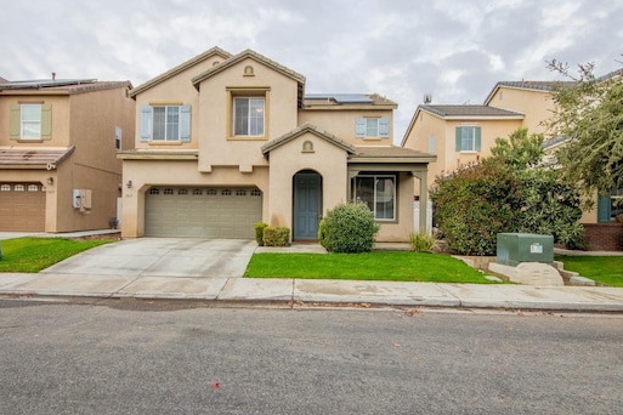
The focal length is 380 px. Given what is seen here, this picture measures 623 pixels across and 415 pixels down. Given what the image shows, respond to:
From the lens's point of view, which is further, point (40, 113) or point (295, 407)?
point (40, 113)

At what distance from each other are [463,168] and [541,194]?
247 centimetres

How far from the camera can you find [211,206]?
53.9ft

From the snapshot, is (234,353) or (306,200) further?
(306,200)

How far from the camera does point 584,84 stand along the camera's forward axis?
1102 cm

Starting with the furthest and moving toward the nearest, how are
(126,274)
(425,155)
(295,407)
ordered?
(425,155)
(126,274)
(295,407)

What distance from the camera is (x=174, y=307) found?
6884 millimetres

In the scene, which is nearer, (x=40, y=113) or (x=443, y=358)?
(x=443, y=358)

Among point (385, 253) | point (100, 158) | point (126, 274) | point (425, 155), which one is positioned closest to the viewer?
point (126, 274)

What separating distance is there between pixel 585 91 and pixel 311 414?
11.7 m

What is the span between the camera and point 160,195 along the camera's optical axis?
53.7 ft

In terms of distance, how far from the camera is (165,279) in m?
8.79

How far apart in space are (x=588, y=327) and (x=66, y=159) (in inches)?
735

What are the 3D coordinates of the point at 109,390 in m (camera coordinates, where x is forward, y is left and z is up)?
(3.60, 1.96, -1.78)

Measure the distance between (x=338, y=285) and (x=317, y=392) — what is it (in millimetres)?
4801

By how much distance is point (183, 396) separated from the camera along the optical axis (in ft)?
11.7

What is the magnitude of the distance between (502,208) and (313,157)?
6.48 metres

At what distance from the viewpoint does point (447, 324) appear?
20.7 feet

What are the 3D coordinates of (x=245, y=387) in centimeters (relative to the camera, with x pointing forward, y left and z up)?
(380, 66, -180)

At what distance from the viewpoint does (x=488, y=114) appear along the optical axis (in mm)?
23512

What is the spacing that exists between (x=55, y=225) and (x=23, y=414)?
1525 cm

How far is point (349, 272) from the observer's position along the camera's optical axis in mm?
9699

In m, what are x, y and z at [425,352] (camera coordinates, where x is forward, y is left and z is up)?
(5.02, -1.44, -1.85)
